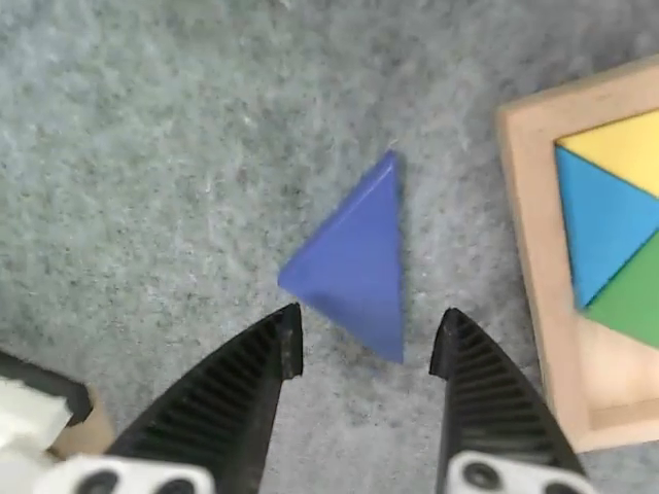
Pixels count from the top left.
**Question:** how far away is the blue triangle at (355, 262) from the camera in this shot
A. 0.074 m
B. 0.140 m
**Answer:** B. 0.140 m

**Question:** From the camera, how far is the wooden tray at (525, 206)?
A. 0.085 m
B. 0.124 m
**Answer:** B. 0.124 m

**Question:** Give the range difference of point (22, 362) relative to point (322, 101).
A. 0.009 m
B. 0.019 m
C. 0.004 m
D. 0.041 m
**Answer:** D. 0.041 m

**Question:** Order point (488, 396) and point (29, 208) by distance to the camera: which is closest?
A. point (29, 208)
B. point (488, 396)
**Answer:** B. point (488, 396)

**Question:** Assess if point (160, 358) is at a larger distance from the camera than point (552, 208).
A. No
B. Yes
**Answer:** B. Yes

